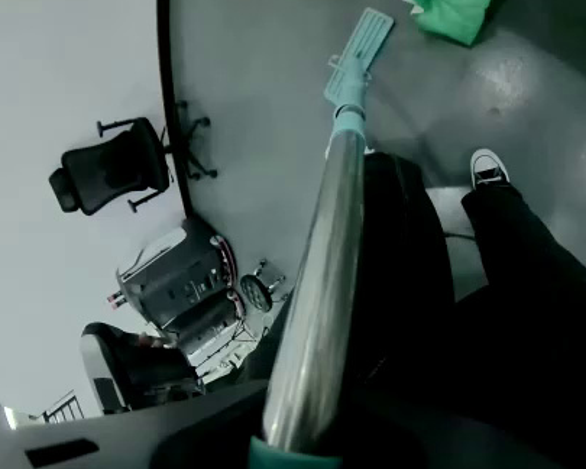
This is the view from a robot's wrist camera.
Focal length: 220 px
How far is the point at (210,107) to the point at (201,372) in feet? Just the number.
9.1
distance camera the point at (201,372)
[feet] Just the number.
7.5
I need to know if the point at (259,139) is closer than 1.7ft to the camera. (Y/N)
N
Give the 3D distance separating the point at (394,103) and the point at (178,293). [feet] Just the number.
6.7
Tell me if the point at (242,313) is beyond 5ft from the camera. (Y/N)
Y
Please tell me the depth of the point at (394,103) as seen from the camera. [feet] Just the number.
2.1
